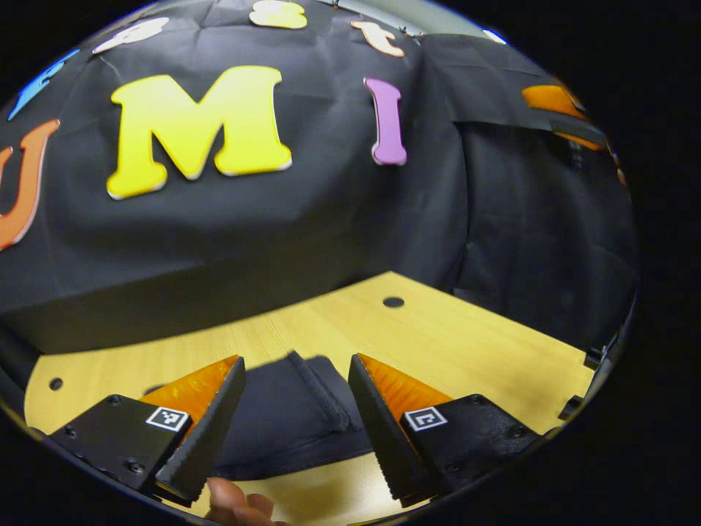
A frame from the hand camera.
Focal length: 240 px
The nearer to the camera, of the surface at x=458, y=388 and the black cloth wall near x=247, y=226, is the surface at x=458, y=388.
Between the pale yellow wood-grain tabletop near x=458, y=351 and the surface at x=362, y=107, the one more in the foreground is the pale yellow wood-grain tabletop near x=458, y=351.
The z-distance from the camera to the surface at x=369, y=252 is 0.739 meters.
Taking depth into account, the pale yellow wood-grain tabletop near x=458, y=351 and the black cloth wall near x=247, y=226 are 0.532 meters apart.
